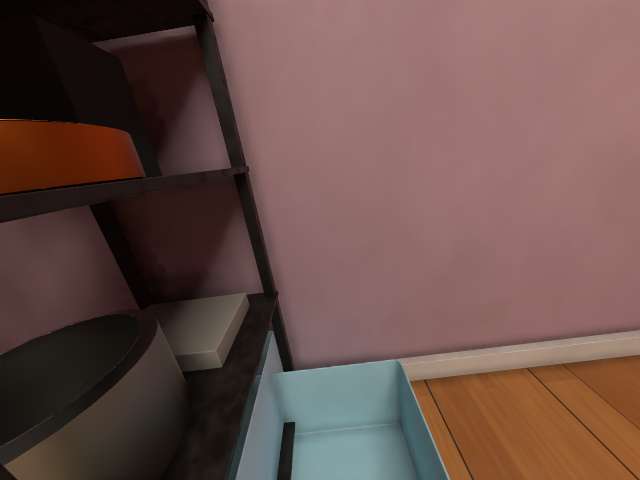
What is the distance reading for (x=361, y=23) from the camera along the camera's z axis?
0.54 meters

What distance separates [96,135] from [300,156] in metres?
0.43

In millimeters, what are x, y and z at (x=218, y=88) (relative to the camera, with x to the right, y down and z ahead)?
(-238, -355, 534)

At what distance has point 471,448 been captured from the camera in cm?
67.1

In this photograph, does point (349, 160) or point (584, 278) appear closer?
point (349, 160)

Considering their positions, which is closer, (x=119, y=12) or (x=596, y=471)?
(x=119, y=12)

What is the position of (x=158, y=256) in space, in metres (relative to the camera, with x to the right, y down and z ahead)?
(-0.521, 0.053, 0.736)

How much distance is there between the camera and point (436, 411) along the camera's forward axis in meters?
0.78

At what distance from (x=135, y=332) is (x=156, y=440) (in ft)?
0.71

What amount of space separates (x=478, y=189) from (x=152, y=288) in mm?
1092

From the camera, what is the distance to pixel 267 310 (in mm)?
665

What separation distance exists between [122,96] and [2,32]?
0.488ft

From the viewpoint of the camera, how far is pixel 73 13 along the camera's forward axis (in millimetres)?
435

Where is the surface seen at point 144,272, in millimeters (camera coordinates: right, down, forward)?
(-581, 108, 755)

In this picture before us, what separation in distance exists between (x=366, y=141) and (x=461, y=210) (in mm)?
362

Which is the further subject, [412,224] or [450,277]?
[450,277]

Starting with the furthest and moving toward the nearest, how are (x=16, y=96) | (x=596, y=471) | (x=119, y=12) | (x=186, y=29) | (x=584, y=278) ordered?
1. (x=584, y=278)
2. (x=596, y=471)
3. (x=186, y=29)
4. (x=119, y=12)
5. (x=16, y=96)

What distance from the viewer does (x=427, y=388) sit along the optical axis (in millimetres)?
852

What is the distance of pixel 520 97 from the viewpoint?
59.9 centimetres

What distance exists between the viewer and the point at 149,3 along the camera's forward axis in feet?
1.44

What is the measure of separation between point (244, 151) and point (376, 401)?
855mm

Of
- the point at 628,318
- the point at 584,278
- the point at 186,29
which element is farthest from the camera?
the point at 628,318

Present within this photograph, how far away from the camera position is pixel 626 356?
86.0cm
